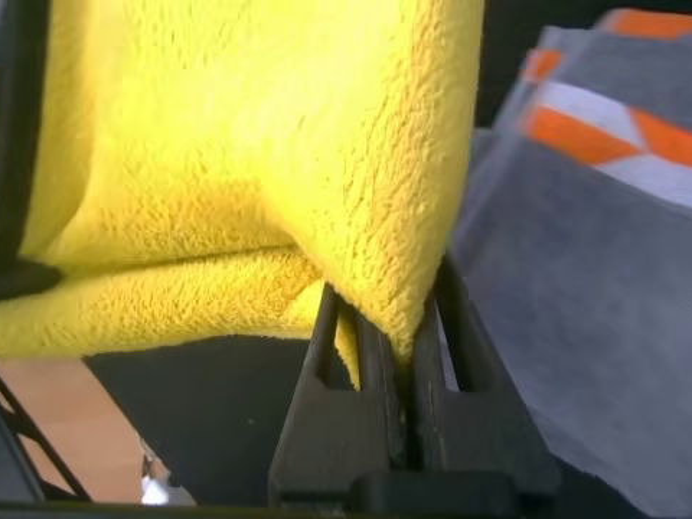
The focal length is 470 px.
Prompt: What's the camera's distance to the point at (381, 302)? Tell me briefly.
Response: Close to 9.1 cm.

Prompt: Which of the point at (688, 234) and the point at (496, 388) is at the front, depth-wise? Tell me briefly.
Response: The point at (496, 388).

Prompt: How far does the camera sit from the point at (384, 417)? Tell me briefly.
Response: The point at (384, 417) sits about 7.5 cm away.

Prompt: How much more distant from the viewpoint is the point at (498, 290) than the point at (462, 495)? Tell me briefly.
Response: About 16.5 cm further away.

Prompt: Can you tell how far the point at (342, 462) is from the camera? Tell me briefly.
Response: Approximately 7.1 cm.

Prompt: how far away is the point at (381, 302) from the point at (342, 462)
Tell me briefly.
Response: Around 3.1 cm.

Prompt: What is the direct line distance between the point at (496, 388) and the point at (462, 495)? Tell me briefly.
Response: Straight line: 2.2 cm.

